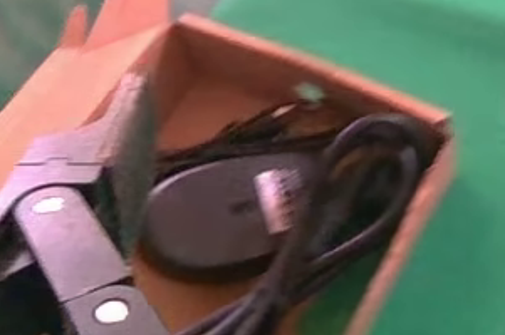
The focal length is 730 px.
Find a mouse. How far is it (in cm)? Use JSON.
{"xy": [217, 208], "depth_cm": 39.2}
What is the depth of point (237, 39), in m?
0.409
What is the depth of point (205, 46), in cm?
42.7
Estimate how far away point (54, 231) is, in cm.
10.7
